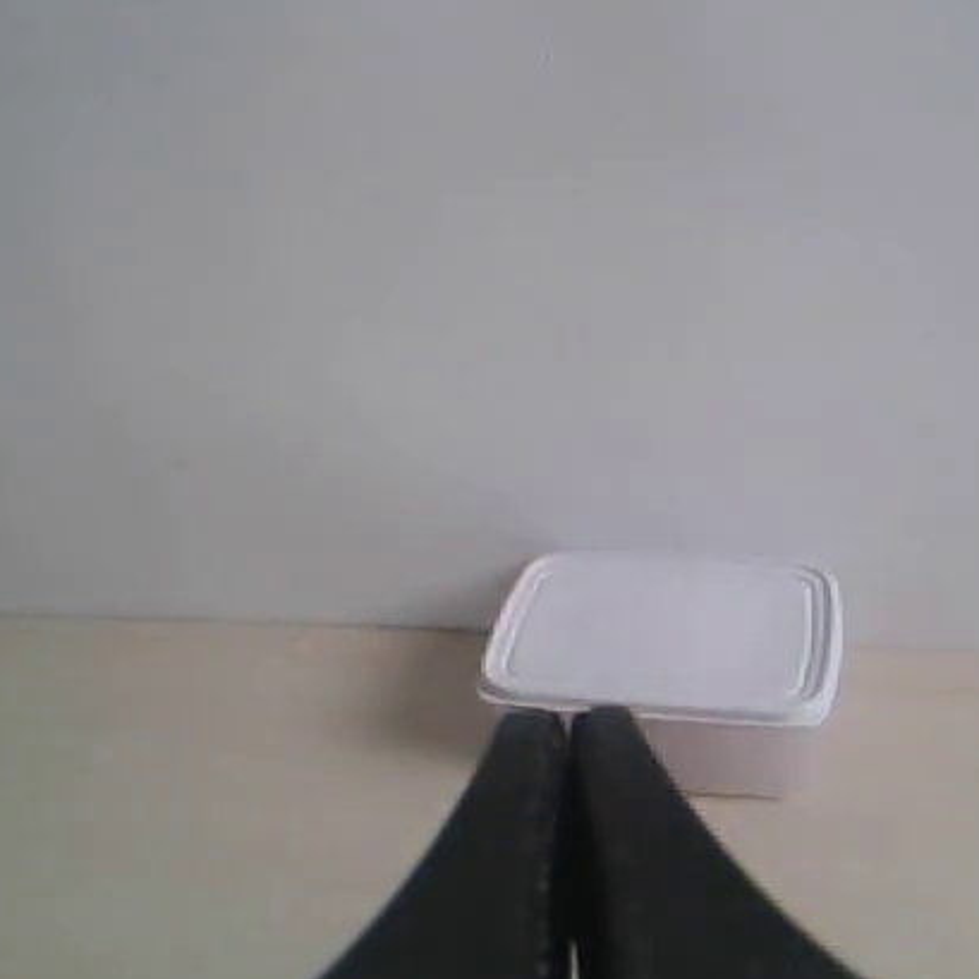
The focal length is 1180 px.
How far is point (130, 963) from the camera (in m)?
0.571
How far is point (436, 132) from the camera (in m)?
0.563
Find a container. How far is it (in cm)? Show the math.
Position in the image: (669, 657)
Edge pixels: (484, 653), (837, 686)
Apparent size = √((837 − 484)² + (686 − 653)²) = 355 px
Actual size ≈ 18.7 cm
Depth = focal length × actual size / apparent size = 1180 × 18.7 / 355 = 62.2 cm
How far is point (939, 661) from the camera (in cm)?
68.4
